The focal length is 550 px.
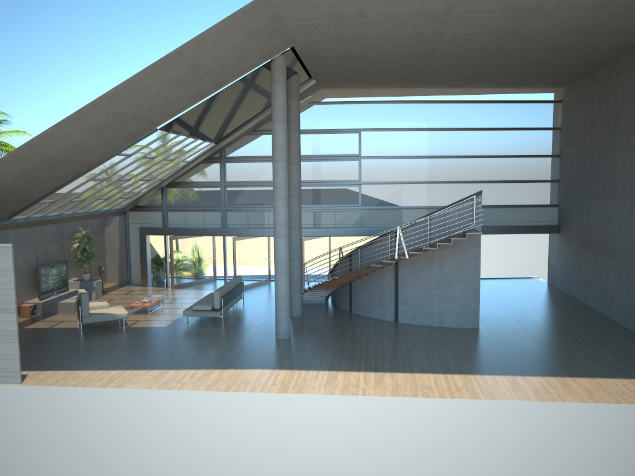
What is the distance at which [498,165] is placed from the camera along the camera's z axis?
1970 cm

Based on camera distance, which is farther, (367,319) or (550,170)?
(550,170)

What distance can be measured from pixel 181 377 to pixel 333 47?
8.32m

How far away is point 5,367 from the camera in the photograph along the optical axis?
10774mm

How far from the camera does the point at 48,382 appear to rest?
35.6 feet

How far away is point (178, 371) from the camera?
11.4 m

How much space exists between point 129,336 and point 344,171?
9.31 m

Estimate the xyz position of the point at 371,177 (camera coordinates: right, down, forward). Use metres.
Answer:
(1.90, -2.15, 19.52)

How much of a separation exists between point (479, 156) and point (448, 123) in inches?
64.1

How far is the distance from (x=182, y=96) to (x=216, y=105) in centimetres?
190

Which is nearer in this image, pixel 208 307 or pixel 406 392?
pixel 406 392

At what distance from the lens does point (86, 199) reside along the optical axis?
16.5 metres

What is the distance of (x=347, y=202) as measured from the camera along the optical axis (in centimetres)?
1963

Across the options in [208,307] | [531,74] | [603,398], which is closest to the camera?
[603,398]

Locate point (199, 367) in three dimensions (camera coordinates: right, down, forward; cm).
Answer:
(-249, 274, 1167)

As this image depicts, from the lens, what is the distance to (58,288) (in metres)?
17.9

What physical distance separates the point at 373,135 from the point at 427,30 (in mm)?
7608

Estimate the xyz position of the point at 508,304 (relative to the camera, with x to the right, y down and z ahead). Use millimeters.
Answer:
(6006, 2100, 17321)

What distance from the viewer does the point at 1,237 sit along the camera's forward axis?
15743 mm

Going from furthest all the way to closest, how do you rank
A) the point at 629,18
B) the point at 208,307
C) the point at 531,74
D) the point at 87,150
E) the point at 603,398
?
1. the point at 531,74
2. the point at 208,307
3. the point at 87,150
4. the point at 629,18
5. the point at 603,398

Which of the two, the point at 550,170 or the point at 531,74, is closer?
the point at 531,74

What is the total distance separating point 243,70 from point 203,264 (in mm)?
10543

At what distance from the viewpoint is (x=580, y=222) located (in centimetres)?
1775
